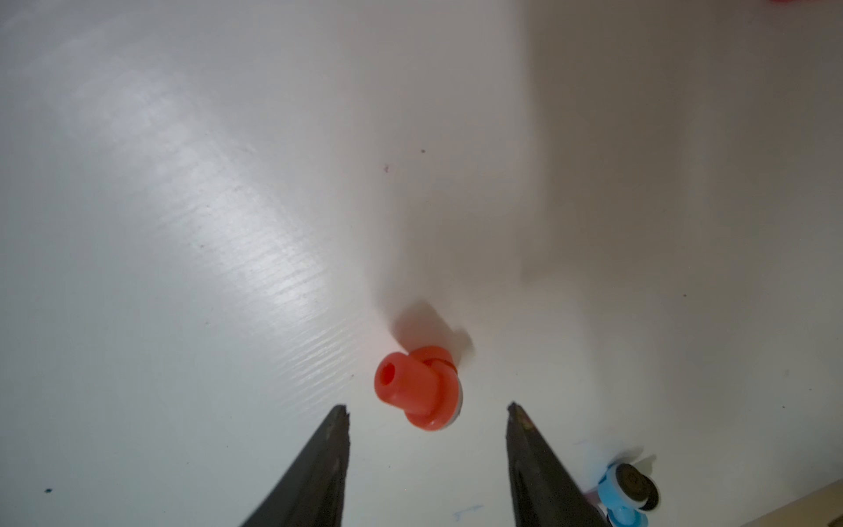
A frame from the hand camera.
<question>What forward distance along the gripper's axis separates the fingertips from the small red stamp at (416, 387)? Use centimeters. No need to be exact.</question>
<answer>Roughly 2 cm.</answer>
